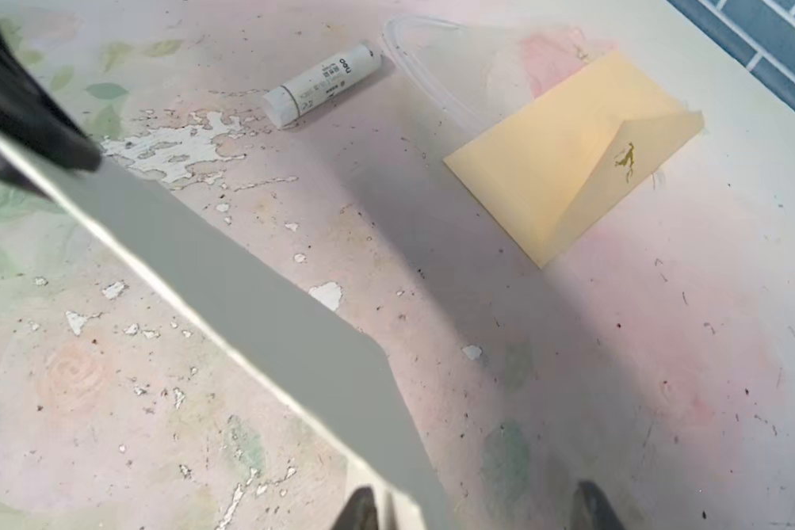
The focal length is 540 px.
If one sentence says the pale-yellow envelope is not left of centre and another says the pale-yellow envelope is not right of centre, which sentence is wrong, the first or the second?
the second
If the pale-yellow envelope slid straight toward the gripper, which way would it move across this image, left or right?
left
